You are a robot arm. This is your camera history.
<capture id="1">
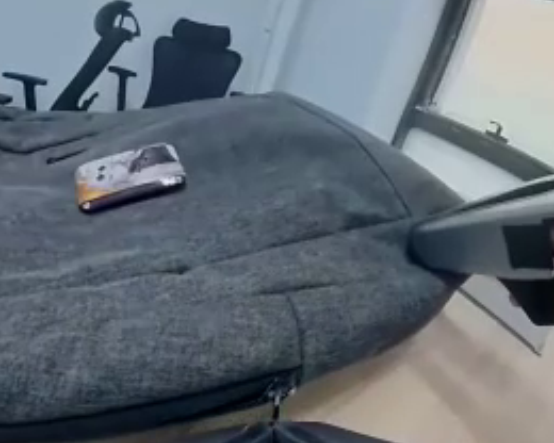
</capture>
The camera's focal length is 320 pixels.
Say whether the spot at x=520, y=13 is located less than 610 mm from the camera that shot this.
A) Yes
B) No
B

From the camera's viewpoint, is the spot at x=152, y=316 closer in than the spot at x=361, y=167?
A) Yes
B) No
A

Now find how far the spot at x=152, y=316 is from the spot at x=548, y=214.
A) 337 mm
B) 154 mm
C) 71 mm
B

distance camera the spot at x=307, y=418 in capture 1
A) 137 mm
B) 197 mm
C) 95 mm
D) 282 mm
A

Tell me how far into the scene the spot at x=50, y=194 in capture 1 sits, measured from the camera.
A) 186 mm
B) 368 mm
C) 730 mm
A

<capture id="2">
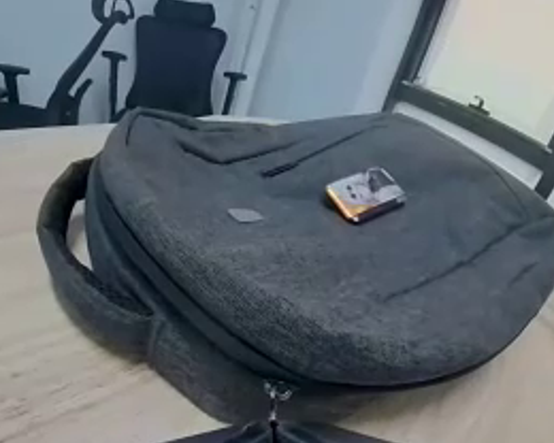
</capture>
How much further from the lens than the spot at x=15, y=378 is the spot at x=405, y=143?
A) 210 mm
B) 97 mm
A

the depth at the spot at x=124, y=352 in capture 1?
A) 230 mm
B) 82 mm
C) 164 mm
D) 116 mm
B

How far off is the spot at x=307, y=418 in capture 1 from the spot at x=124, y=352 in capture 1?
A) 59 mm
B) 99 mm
B

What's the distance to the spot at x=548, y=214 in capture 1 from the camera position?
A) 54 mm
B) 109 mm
B

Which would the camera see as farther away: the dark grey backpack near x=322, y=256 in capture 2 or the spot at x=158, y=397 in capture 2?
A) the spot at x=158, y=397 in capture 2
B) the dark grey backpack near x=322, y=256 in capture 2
B

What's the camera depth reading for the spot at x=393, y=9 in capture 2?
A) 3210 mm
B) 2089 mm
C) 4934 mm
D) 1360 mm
D

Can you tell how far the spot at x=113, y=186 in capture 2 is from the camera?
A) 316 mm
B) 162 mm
B

